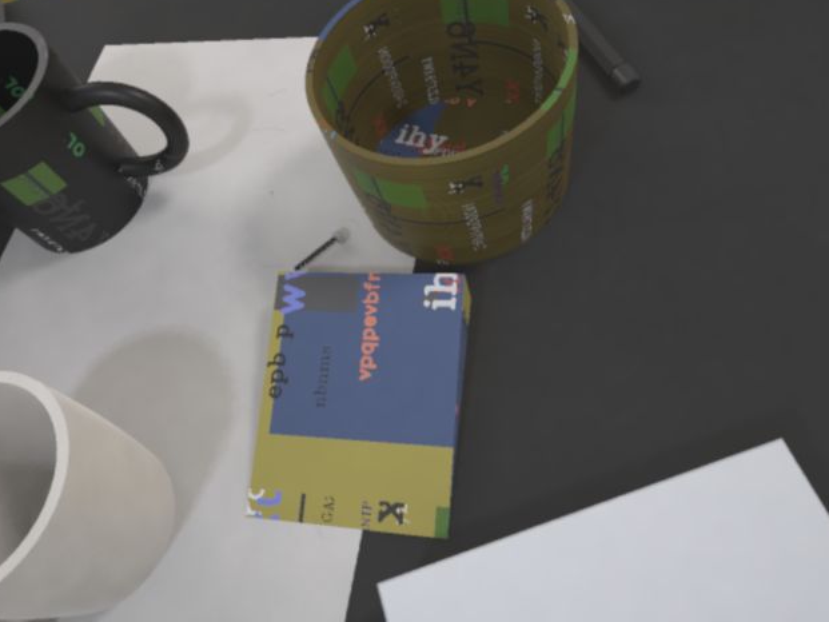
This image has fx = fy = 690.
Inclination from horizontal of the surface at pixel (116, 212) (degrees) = 88 deg
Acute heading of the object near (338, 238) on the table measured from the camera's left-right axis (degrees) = 39 deg
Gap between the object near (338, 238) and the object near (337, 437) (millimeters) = 10 mm
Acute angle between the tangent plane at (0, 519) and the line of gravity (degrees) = 5 deg
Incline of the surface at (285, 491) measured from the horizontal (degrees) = 12 deg
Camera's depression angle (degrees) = 61 deg
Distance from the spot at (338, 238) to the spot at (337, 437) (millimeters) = 91 mm
